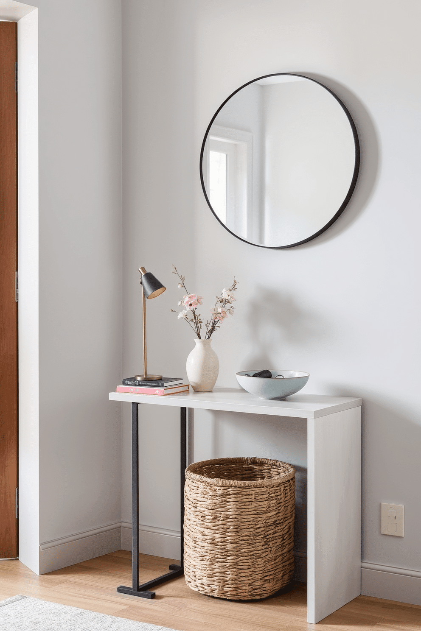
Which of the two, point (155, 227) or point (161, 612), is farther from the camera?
point (155, 227)

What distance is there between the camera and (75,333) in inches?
110

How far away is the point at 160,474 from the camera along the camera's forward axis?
114 inches

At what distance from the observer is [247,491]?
88.7 inches

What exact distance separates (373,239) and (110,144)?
123 centimetres

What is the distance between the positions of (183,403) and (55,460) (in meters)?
0.67

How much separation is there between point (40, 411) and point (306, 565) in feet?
3.72

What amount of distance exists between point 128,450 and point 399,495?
46.5 inches

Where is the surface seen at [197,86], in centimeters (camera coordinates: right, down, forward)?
(-5, -92, 279)

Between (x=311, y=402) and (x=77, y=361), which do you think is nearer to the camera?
(x=311, y=402)

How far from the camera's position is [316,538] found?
6.95 feet

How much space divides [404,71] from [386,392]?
1.07m

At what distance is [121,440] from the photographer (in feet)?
9.87

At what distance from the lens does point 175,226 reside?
9.38 ft

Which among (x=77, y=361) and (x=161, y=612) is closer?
(x=161, y=612)

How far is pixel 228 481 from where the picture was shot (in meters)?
2.27

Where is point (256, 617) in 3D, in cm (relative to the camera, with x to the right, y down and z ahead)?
(15, 96, 220)

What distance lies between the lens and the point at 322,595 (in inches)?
85.2

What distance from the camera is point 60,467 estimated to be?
2729mm

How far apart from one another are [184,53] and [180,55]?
0.08ft

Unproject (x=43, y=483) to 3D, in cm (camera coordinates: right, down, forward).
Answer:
(-64, 64, 265)
